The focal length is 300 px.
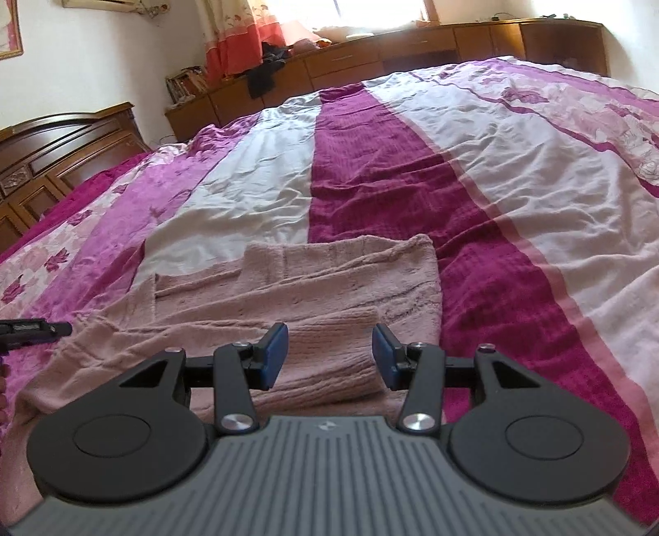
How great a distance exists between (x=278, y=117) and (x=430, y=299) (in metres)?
1.120

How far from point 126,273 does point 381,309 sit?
42.7cm

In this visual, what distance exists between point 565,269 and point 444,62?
2325mm

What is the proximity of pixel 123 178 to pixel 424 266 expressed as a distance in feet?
4.282

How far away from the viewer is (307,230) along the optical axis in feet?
1.147

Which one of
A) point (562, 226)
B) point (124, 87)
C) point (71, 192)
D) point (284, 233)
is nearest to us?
point (562, 226)

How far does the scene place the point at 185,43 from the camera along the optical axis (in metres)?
2.023

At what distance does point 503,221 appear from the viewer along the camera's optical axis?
23.9cm

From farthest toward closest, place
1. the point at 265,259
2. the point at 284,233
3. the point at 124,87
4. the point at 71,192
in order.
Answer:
the point at 124,87 > the point at 71,192 > the point at 284,233 > the point at 265,259

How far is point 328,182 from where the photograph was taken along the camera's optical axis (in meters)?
0.415

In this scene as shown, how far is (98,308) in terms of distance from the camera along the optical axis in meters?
0.382

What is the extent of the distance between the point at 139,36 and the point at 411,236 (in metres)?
2.846

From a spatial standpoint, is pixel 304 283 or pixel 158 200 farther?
pixel 158 200

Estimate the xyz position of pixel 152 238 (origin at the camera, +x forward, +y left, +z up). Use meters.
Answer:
(0.449, 0.290, 0.033)

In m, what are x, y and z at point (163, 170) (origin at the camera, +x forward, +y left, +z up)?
(0.975, 0.598, 0.317)

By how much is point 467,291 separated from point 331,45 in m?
2.305

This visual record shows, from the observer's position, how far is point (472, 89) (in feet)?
2.086

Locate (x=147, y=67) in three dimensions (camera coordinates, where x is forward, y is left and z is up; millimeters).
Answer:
(1851, 1493, 1572)

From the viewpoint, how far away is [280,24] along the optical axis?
196.1 centimetres

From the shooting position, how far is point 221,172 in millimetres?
667

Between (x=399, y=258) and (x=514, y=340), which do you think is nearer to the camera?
(x=514, y=340)

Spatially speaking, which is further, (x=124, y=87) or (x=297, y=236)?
(x=124, y=87)

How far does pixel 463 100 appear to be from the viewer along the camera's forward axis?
1.810 feet
